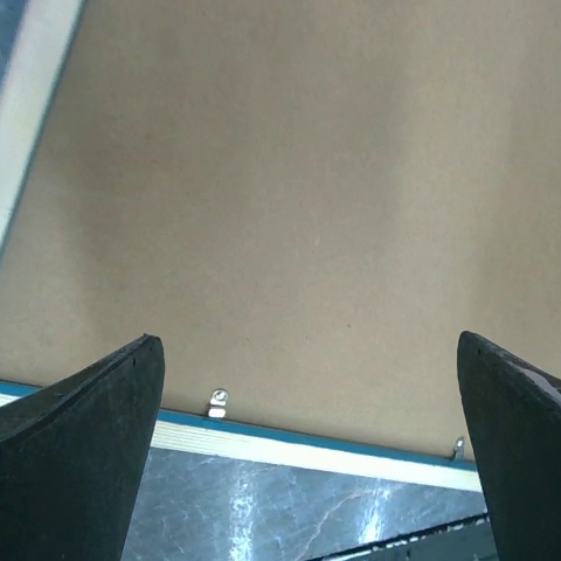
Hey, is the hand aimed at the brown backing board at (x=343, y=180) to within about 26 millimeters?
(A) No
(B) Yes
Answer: (A) No
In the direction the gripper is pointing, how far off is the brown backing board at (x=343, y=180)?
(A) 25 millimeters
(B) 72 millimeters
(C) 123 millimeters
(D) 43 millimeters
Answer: (C) 123 millimeters
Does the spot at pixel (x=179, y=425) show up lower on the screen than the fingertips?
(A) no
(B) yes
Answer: (B) yes
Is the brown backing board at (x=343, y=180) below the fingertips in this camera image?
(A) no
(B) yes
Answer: (A) no
